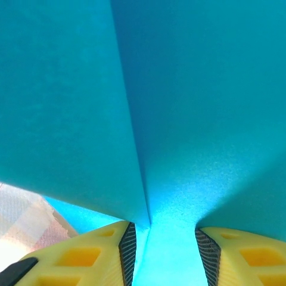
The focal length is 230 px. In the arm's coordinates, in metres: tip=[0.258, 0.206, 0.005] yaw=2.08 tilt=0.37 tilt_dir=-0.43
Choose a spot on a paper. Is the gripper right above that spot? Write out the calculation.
Paper: at (217, 89)
Going straight down, the gripper lands at: (170, 232)
Gap right in the image ≈ 0.010 m
Gap up in the image ≈ 0.060 m
Image right, in the arm's axes = (cos(yaw), sin(yaw)) = (cos(2.08), sin(2.08)) = (-0.487, 0.873)
Image up, in the arm's axes = (-sin(yaw), cos(yaw)) = (-0.873, -0.487)
Move = gap right × image right + gap up × image up = 0.010 × (-0.487, 0.873) + 0.060 × (-0.873, -0.487) = (-0.057, -0.020) m
Goal = tip + move = (0.258, 0.206) + (-0.057, -0.020) = (0.201, 0.186) m
Distance to move = √((-0.057)² + (-0.020)²) = 0.060 m
Lined up (within 0.02 m)? 0.060 ≥ 0.02, so no
